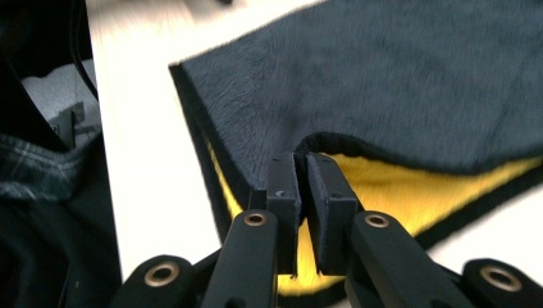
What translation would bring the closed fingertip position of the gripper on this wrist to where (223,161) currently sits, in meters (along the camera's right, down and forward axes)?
(-0.038, -0.004, 0.058)

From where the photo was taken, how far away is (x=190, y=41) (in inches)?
9.86

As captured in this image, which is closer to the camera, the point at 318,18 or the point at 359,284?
the point at 359,284

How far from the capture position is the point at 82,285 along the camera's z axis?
8.80 inches

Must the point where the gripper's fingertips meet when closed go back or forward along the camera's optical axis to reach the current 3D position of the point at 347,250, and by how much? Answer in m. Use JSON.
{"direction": "back", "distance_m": 0.039}

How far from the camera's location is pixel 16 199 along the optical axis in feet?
0.888

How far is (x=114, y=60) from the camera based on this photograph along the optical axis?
0.259 metres

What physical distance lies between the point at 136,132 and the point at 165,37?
109mm

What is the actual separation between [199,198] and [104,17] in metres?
0.263

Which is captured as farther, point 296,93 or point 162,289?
point 296,93

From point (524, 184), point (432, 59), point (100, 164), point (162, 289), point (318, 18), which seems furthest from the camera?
point (100, 164)

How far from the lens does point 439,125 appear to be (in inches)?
6.33

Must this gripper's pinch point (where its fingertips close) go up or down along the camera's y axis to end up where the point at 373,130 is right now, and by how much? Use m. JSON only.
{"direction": "up", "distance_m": 0.023}

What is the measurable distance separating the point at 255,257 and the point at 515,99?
0.184m

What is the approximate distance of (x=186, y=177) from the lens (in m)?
0.178

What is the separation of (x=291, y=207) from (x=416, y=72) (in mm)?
157

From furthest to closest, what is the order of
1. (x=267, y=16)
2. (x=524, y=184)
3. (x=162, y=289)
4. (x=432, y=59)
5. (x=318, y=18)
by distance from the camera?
(x=267, y=16) > (x=318, y=18) > (x=432, y=59) > (x=524, y=184) > (x=162, y=289)

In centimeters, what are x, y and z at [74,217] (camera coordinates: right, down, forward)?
(-18.8, 6.0, 26.6)

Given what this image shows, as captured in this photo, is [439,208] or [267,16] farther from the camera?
[267,16]

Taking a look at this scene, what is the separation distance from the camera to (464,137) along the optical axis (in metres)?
0.154

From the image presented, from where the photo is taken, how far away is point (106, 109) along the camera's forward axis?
227mm

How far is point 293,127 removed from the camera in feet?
0.564

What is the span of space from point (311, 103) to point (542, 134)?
0.124 m

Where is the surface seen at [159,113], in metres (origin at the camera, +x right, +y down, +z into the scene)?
(-0.085, -0.031, 0.212)

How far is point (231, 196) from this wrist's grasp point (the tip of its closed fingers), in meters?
0.063

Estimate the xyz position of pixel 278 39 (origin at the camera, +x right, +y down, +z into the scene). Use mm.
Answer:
(6, -87, 209)

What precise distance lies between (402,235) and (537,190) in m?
0.122
